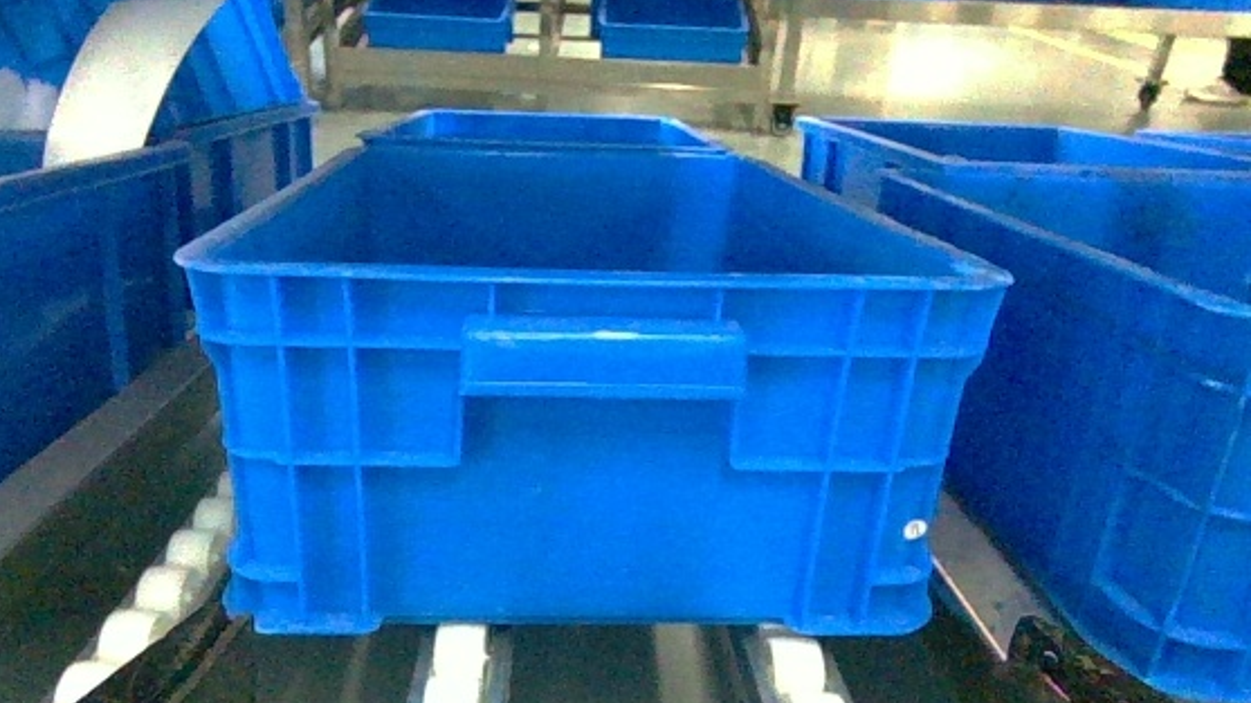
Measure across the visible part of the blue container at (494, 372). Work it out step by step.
Actual size ≈ 29.9 cm
Endpoints: (216, 372), (973, 372)
Size in pixels = 973 - 216 = 757 px
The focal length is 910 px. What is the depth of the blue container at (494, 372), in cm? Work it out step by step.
Depth = focal length · actual size / size in pixels = 910 · 29.9 / 757 = 35.9 cm
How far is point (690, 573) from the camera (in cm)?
39.3
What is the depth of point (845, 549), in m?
0.389
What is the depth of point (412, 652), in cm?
40.4
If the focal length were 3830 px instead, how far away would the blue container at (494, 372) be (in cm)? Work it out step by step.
Depth = focal length · actual size / size in pixels = 3830 · 29.9 / 757 = 151.3 cm
